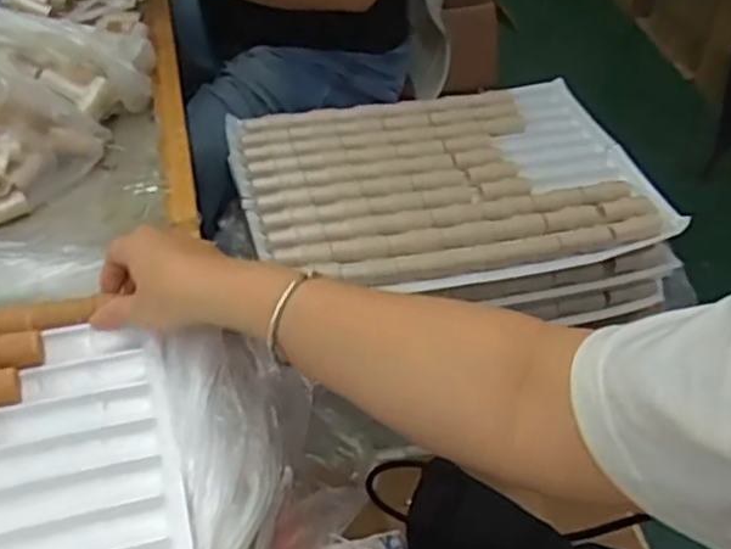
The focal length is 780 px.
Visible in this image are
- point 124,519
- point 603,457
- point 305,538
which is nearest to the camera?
point 603,457

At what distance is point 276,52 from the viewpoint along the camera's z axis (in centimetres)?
106.8

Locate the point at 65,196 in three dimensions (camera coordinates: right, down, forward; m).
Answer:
(-0.280, -0.073, 0.725)

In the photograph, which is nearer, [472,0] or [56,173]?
[56,173]

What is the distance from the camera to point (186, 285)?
491 millimetres

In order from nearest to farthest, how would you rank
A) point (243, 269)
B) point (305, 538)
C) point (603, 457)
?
point (603, 457) < point (243, 269) < point (305, 538)

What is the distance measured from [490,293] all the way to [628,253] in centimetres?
15.2

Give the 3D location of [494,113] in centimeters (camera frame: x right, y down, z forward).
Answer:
(16.0, -19.9, 97.1)

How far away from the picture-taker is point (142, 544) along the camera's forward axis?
1.416 feet

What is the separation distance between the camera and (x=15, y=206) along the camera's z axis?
681mm

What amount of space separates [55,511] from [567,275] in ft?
1.82

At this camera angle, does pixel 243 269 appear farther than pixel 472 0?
No

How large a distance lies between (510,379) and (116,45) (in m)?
0.58

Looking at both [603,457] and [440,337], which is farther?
[440,337]

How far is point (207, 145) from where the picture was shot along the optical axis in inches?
39.99

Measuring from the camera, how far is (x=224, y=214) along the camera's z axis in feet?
3.34

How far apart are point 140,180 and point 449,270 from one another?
31.2cm

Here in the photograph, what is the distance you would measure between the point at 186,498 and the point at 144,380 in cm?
10.5

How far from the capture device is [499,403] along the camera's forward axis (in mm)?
425

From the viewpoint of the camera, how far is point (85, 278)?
1.854 feet

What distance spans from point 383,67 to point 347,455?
57.1 cm

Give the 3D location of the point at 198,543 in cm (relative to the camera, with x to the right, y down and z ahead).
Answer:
(-9.1, 14.7, 42.6)

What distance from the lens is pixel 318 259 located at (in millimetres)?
762
